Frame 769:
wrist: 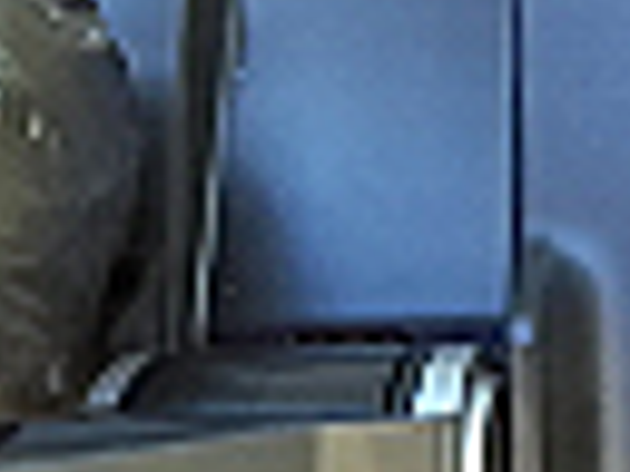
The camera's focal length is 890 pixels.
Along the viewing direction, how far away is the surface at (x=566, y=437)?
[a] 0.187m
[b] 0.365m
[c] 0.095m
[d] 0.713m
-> [b] 0.365m
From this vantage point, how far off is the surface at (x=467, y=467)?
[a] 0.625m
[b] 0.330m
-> [b] 0.330m
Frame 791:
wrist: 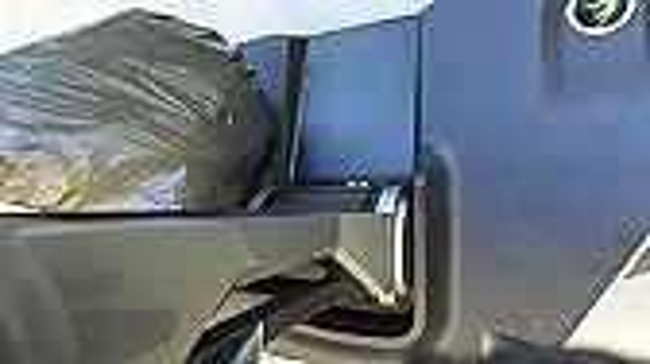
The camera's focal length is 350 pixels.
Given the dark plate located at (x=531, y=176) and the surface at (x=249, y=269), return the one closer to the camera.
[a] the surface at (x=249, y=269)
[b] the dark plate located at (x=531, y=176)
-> [a] the surface at (x=249, y=269)
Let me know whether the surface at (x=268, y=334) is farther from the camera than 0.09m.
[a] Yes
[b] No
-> [a] Yes
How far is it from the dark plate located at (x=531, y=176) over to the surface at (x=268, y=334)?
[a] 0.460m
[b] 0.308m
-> [b] 0.308m
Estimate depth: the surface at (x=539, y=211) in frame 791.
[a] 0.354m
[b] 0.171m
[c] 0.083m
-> [a] 0.354m
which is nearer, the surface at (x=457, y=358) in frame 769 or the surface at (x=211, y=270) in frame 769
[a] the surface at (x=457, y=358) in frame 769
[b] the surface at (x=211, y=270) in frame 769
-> [a] the surface at (x=457, y=358) in frame 769
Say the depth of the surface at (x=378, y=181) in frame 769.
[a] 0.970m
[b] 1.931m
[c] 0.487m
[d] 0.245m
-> [c] 0.487m
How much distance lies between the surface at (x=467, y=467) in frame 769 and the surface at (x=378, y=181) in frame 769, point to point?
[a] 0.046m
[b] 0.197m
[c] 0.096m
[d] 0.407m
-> [b] 0.197m
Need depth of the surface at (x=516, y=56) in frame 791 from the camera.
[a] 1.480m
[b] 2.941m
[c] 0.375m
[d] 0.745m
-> [c] 0.375m
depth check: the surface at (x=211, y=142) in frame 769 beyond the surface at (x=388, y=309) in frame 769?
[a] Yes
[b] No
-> [a] Yes
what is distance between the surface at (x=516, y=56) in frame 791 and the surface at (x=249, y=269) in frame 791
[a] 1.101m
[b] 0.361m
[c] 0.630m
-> [b] 0.361m
